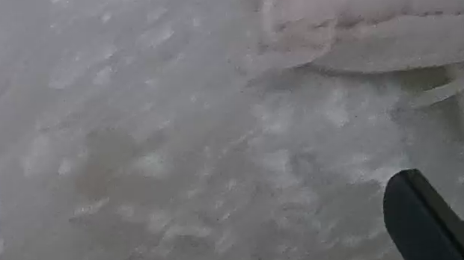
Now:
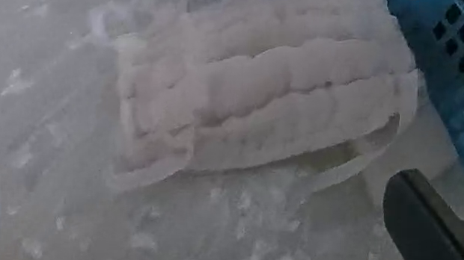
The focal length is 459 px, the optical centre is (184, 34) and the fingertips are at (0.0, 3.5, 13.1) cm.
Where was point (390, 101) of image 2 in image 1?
out of view
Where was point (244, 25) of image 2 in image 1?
out of view
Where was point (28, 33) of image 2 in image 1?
out of view
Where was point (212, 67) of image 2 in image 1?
out of view
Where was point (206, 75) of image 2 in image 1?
out of view
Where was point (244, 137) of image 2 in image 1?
[369, 43]
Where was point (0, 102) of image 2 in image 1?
out of view
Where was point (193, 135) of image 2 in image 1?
[330, 32]
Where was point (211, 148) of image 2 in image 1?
[341, 47]
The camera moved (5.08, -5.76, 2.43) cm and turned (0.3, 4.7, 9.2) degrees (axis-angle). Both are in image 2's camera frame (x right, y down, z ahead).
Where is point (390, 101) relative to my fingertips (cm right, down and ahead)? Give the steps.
In image 1: out of view, so can't triangulate
Depth by eye ≈ 22.2 cm
Right of the camera ≈ 10.8 cm
Down from the camera ≈ 3.6 cm
Offset = (right, down, depth) − fingertips = (10.8, 3.6, 22.2) − (0.0, 3.5, 13.1) = (10.8, 0.1, 9.1) cm
Between the fingers? no
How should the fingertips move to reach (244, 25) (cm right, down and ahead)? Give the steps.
In image 1: out of view, so can't triangulate
Depth by eye ≈ 24.9 cm
Right of the camera = (x − centre x) × depth ÷ focal length = (244 − 184) × 24.9 ÷ 459 = 3.3 cm
Down from the camera = (y − centre y) × depth ÷ focal length = (25 − 34) × 24.9 ÷ 459 = -0.5 cm
Offset = (right, down, depth) − fingertips = (3.3, -0.5, 24.9) − (0.0, 3.5, 13.1) = (3.3, -4.0, 11.8) cm
Between the fingers? no
